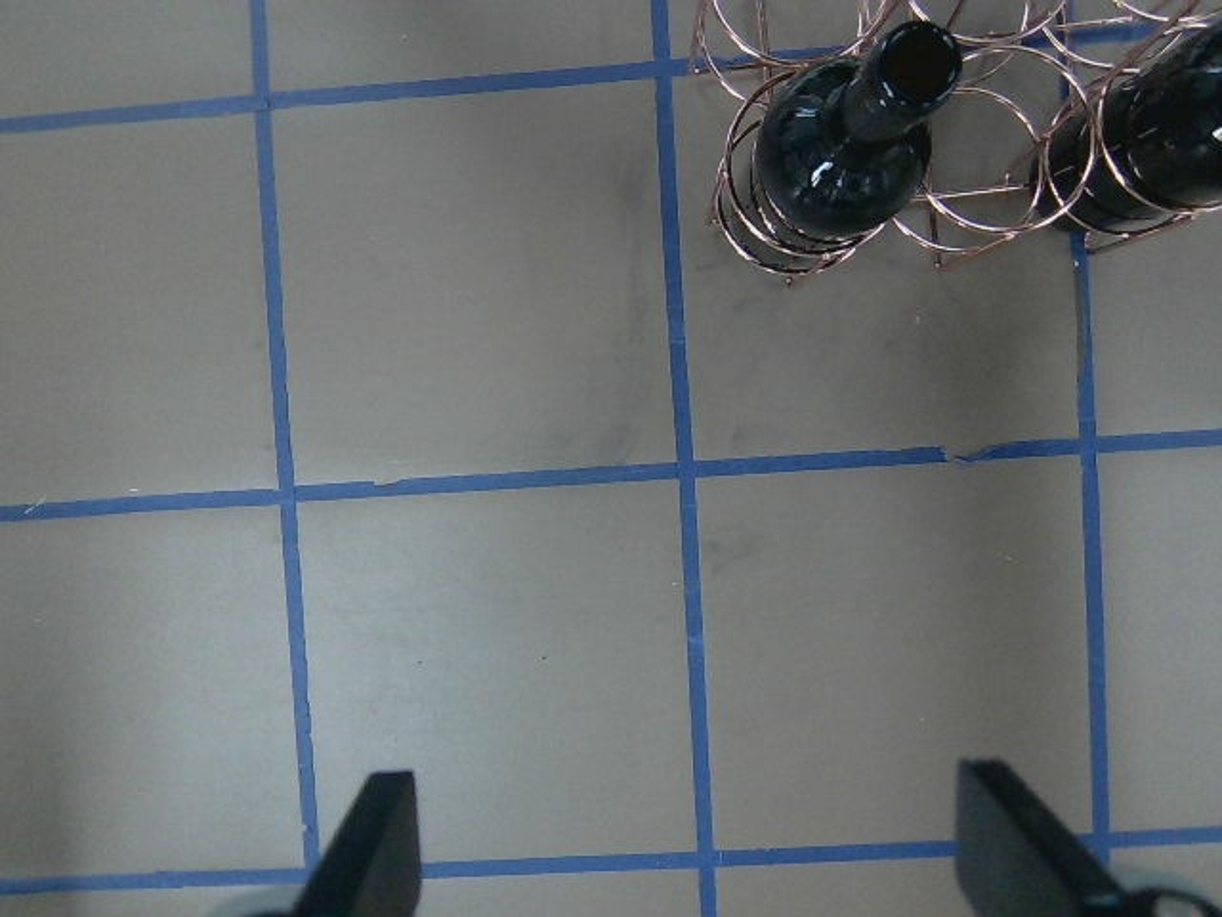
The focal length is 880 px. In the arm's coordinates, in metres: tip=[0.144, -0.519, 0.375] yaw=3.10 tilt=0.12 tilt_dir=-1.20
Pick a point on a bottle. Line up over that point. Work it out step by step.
Bottle: pixel (842, 144)
Spot straight below the gripper: (668, 565)
Gap right in the picture ≈ 0.070 m
Gap up in the picture ≈ 0.181 m
Picture right, in the arm's axes = (cos(yaw), sin(yaw)) = (cos(3.10), sin(3.10)) = (-0.999, 0.042)
Picture up, in the arm's axes = (-sin(yaw), cos(yaw)) = (-0.042, -0.999)
Move = gap right * picture right + gap up * picture up = 0.070 * (-0.999, 0.042) + 0.181 * (-0.042, -0.999) = (-0.078, -0.178) m
Goal = tip + move = (0.144, -0.519) + (-0.078, -0.178) = (0.066, -0.697) m
Distance to move = sqrt((-0.078)^2 + (-0.178)^2) = 0.194 m
Already lined up (within 0.02 m)? 0.194 >= 0.02, so no
